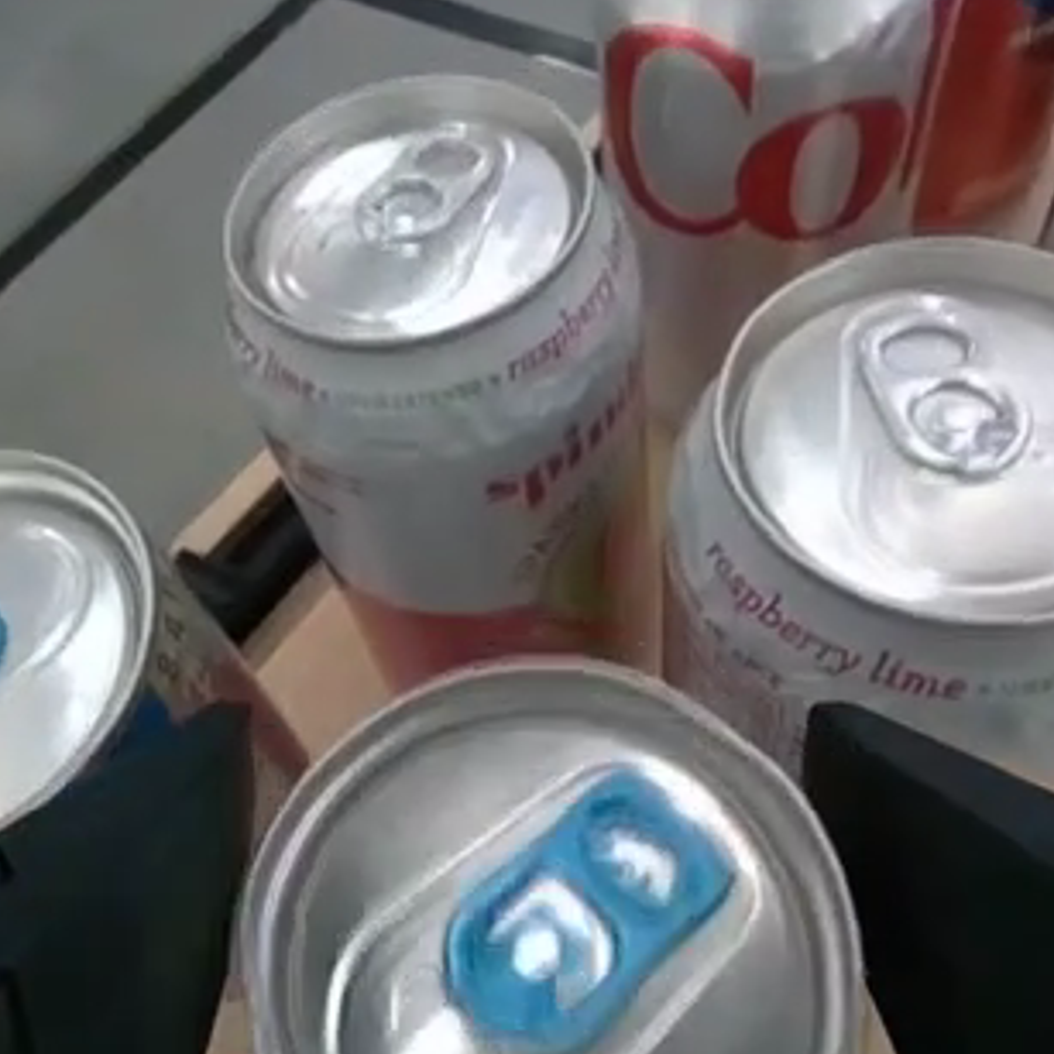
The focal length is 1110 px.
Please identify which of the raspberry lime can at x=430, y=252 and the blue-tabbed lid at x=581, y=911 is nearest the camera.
the blue-tabbed lid
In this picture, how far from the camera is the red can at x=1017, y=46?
about 24.9 centimeters
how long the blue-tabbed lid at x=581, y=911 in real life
about 2.2 centimeters
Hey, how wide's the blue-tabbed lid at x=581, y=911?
about 1.2 centimeters
